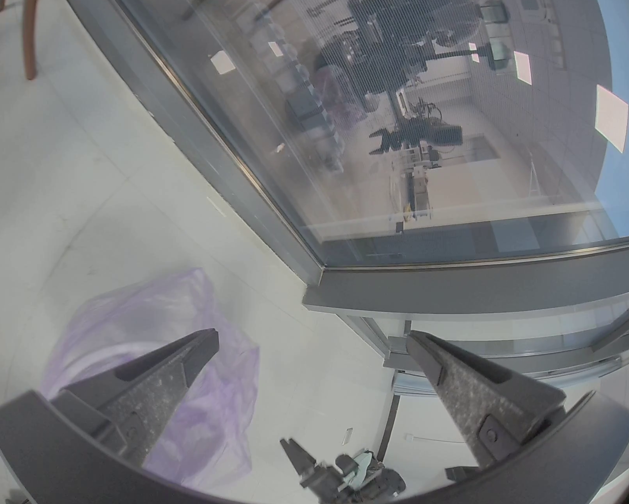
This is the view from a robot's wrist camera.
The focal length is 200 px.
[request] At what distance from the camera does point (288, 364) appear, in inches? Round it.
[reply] around 27 in
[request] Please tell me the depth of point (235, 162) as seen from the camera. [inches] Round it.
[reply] around 18 in
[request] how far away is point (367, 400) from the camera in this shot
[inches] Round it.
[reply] around 56 in
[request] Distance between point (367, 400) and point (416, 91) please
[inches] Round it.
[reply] around 74 in
